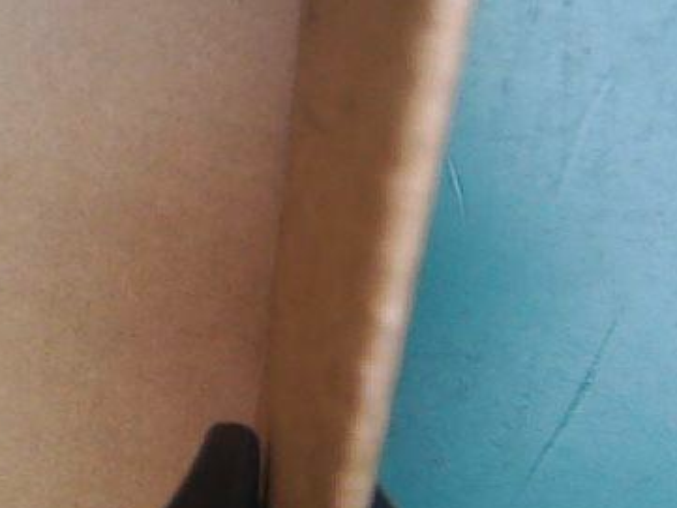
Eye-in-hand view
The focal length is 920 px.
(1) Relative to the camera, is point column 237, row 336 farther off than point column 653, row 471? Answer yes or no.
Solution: no
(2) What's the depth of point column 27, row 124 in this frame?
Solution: 16.4 centimeters
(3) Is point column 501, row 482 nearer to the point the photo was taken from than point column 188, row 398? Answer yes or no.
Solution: no
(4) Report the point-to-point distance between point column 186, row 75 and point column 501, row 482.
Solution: 11.8 centimeters
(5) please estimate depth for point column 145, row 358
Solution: 17.3 centimeters
